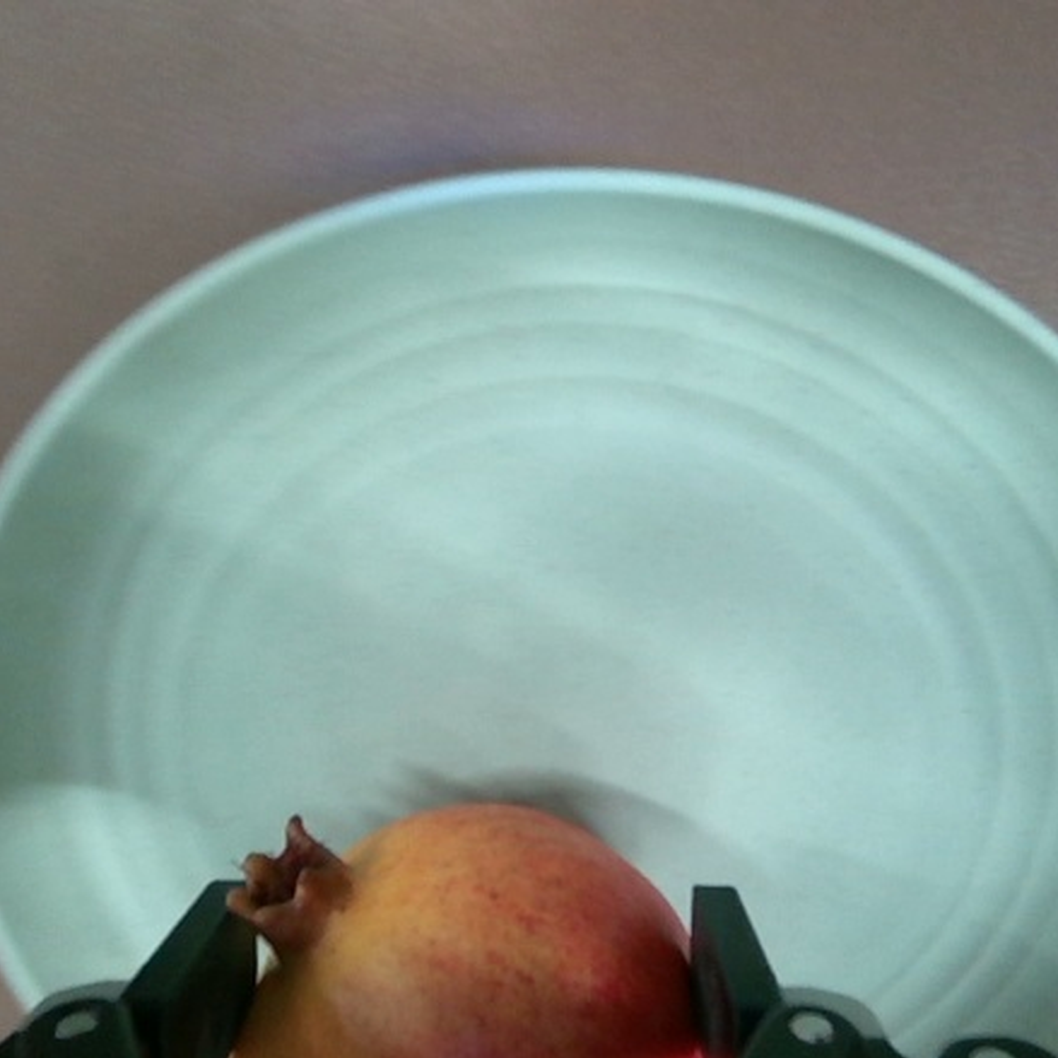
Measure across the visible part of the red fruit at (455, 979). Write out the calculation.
Physical size ≈ 6.3 cm
Endpoints: (263, 979), (688, 979)
Apparent size = 688 − 263 = 425 px
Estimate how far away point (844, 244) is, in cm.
13.3
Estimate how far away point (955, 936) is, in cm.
18.4
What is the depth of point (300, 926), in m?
0.134
